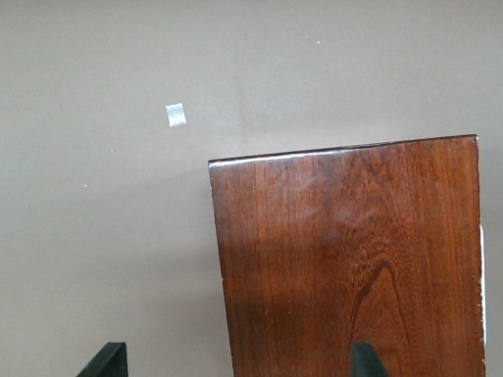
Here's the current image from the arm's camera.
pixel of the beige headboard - no beige headboard in view
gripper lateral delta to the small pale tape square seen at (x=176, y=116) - 11.5 cm to the left
